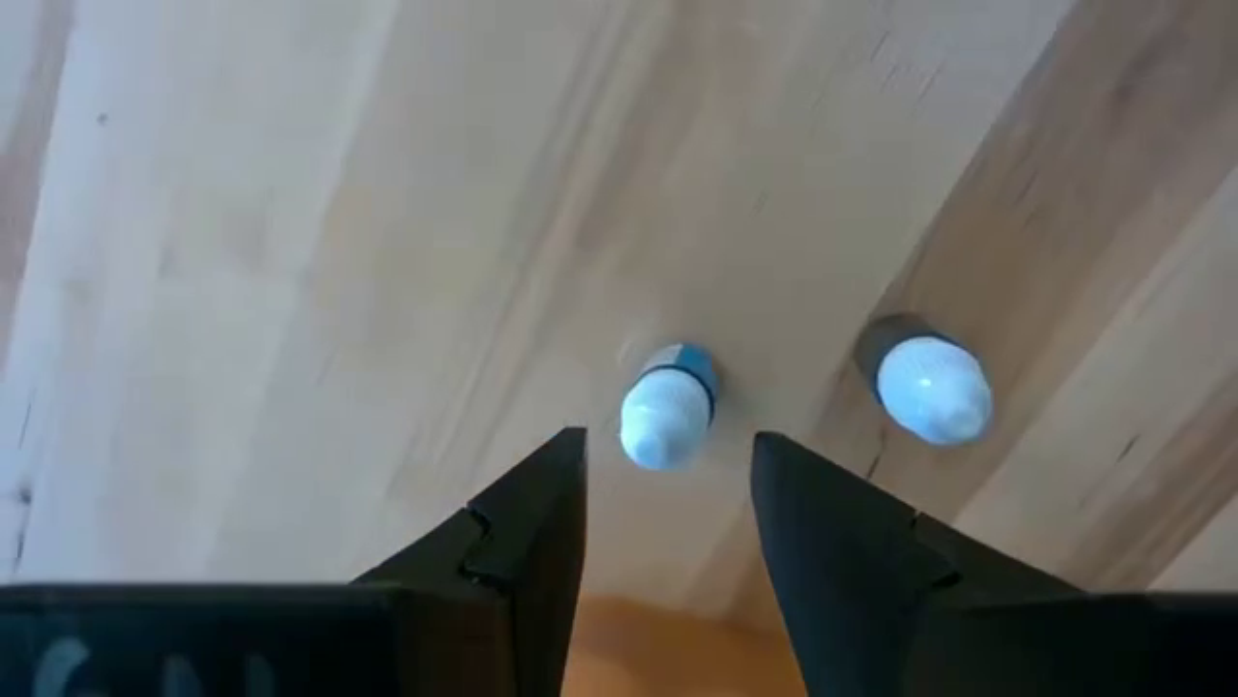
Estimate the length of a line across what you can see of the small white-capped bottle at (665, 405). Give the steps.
Physical size ≈ 1.8 cm
Edges: (628, 393), (711, 420)
Size in pixels = √((711 - 628)² + (420 - 393)²) = 87 px
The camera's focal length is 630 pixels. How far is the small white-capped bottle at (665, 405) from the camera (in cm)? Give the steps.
Distance from the camera = focal length · physical size / size in pixels = 630 · 1.8 / 87 = 13.0 cm
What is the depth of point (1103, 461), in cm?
14.5
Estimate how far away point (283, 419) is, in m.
0.187
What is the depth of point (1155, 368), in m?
0.139
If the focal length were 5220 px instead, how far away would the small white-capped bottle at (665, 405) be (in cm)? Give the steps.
Distance from the camera = focal length · physical size / size in pixels = 5220 · 1.8 / 87 = 108.0 cm
